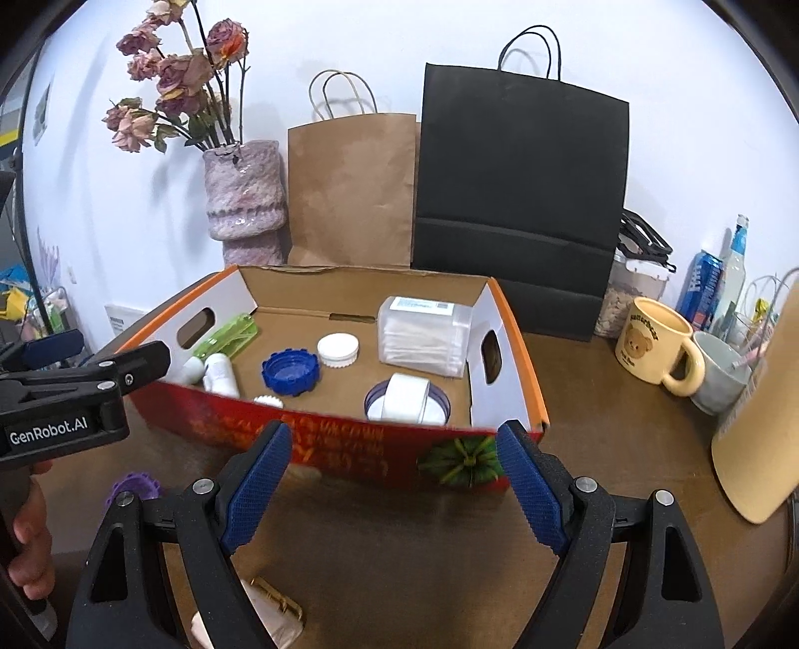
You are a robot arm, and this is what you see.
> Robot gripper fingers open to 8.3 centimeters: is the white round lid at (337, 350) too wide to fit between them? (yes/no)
No.
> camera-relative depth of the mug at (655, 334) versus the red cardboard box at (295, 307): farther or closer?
Closer.
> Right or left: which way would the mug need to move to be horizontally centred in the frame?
Left.
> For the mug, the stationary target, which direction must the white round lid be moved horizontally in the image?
Right.
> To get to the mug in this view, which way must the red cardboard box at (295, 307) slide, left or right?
Right.
